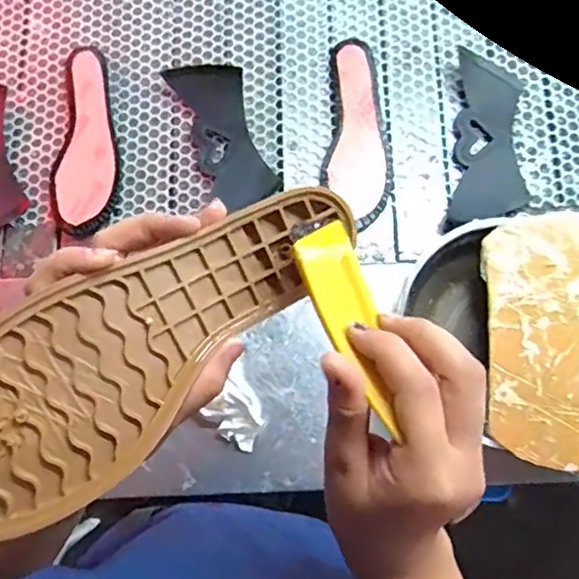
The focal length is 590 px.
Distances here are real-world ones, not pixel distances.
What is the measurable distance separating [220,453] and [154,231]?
0.373m

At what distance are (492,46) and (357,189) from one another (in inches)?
10.19

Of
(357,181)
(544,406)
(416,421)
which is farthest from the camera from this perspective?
(357,181)

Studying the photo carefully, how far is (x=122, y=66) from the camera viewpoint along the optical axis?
2.416 feet

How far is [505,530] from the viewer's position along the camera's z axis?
1.327m

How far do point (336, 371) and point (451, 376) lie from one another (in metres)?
0.051

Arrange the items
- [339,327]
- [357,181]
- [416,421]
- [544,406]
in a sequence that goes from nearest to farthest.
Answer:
[416,421] → [339,327] → [544,406] → [357,181]

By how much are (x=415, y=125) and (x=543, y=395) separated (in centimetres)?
35.2

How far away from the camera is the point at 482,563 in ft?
4.406

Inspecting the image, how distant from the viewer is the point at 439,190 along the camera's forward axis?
697 mm

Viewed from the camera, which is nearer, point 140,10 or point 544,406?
point 544,406

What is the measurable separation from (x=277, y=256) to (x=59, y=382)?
12.9 cm

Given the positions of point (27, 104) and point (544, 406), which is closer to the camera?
point (544, 406)

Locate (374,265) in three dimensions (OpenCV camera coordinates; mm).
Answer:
(99, -28, 681)

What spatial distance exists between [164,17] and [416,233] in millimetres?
421

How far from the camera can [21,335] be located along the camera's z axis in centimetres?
26.5

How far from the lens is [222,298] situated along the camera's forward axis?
310mm

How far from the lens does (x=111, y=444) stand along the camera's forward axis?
10.67 inches

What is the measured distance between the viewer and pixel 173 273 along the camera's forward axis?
29.7 cm

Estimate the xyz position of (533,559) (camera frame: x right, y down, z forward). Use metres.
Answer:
(0.519, 0.576, 1.256)

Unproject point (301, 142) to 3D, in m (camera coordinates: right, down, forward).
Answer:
(0.014, -0.177, 0.713)

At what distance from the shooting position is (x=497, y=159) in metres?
0.700

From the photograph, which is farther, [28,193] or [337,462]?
[28,193]
